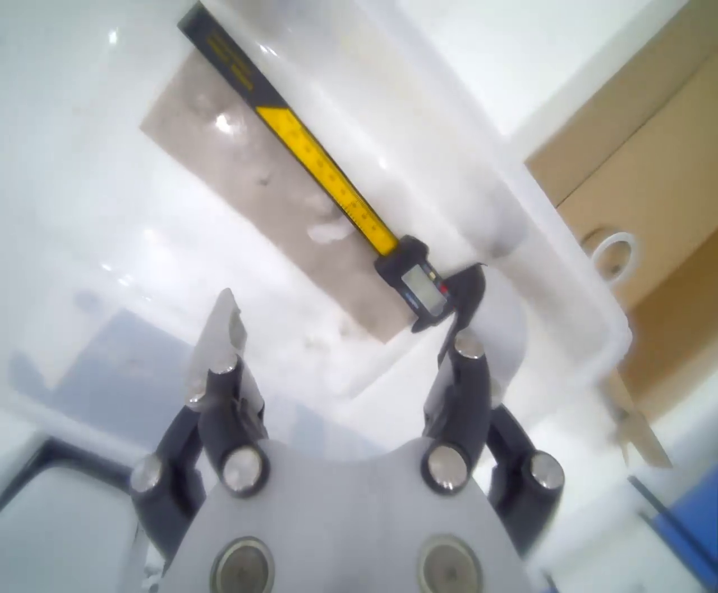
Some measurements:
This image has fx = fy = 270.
Tell me which of the surface at (604, 396) and the tray near (516, 187) sits nearer to the lens. Answer in a sentence.
In this photo, of the surface at (604, 396) and the tray near (516, 187), the one closer to the camera is the tray near (516, 187).
Work out how far the caliper near (314, 163) is from the tray near (516, 187). Measure in centimeters. Answer in a sentence.
The straight-line distance between the caliper near (314, 163) and the tray near (516, 187) is 10.8 centimeters.
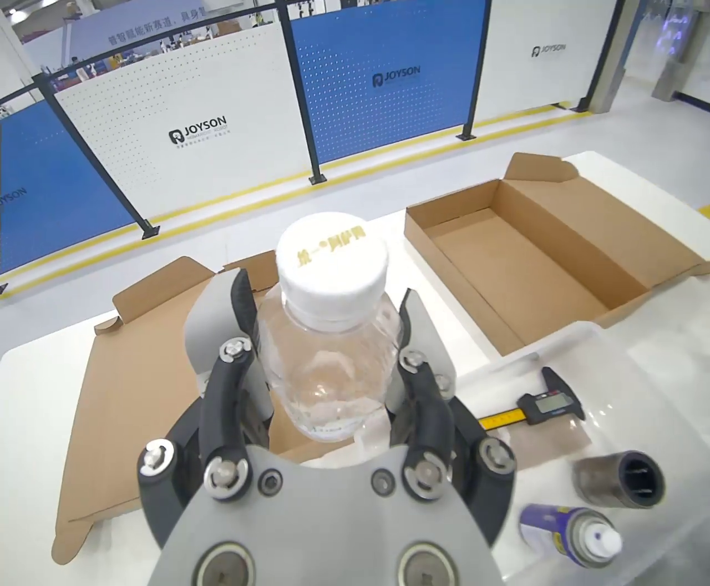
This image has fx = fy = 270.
Tell me which of the spray can near (564, 534) and the surface at (349, 390) sits nearer to the lens. Answer in a sentence.
In this photo, of the spray can near (564, 534) and the surface at (349, 390), the one closer to the camera is the surface at (349, 390).
Work out how far the surface at (563, 271) is from the spray can near (564, 534). Measure in centimeters. Answer in a sentence.
The straight-line distance between the surface at (563, 271) and the spray can near (564, 534) is 40.4 centimeters.
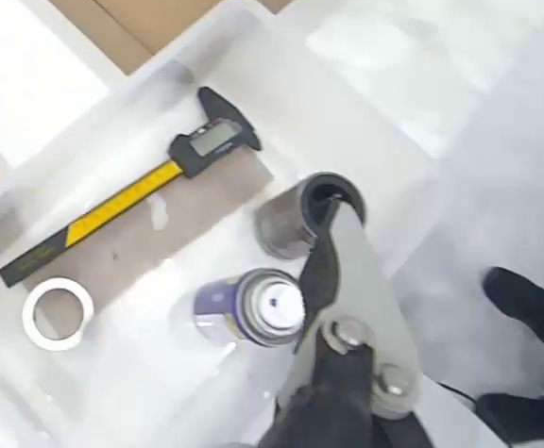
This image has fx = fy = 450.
Tell me which of the dark sleeve near (297, 219) and the surface at (541, 389) sits nearer to the lens. Answer in a sentence.
In this photo, of the dark sleeve near (297, 219) and the surface at (541, 389), the one closer to the camera is the dark sleeve near (297, 219).
Work out how far the purple label near (218, 301) is from the yellow-and-black caliper near (130, 198). Measure in centimeters. Answer in a sentence.
The straight-line distance between the purple label near (218, 301) and the yellow-and-black caliper near (130, 198) is 10.9 centimeters.
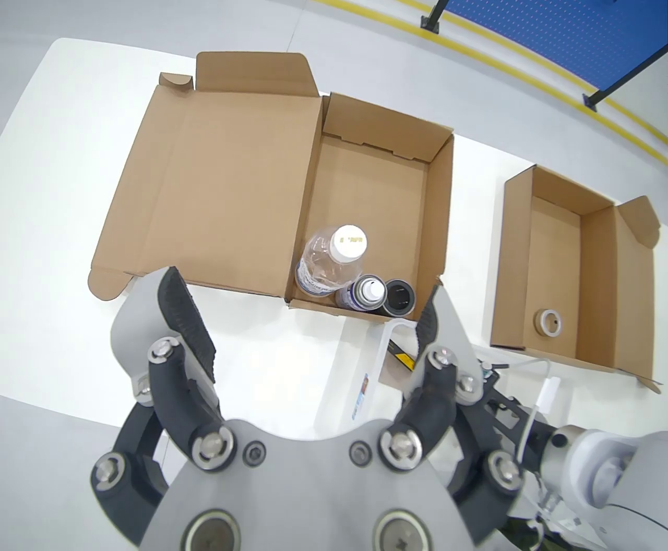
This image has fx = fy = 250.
Tell me which of the bottle near (335, 260) and the spray can near (364, 291) sits nearer to the lens. Answer in a sentence.
In this photo, of the bottle near (335, 260) and the spray can near (364, 291), the one closer to the camera is the bottle.
Work out how far the bottle near (335, 260) is from the dark can near (398, 298). Measure in centimeters. Answer in a sentence.
The straight-line distance between the bottle near (335, 260) and the dark can near (398, 298) is 15.0 centimeters.
